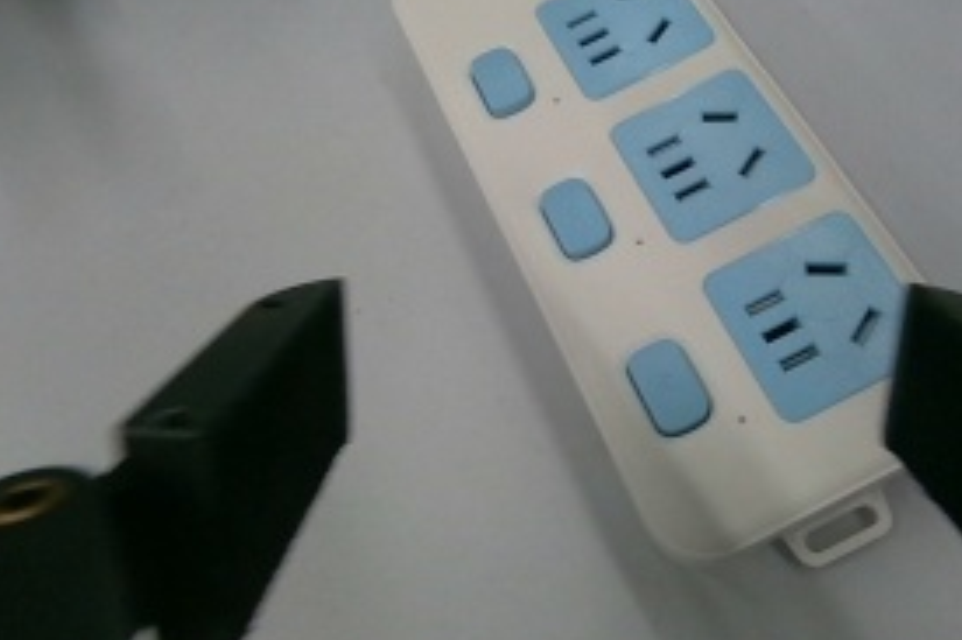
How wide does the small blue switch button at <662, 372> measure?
1.1 centimetres
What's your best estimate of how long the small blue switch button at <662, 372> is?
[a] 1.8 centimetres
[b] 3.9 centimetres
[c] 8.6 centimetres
[a] 1.8 centimetres
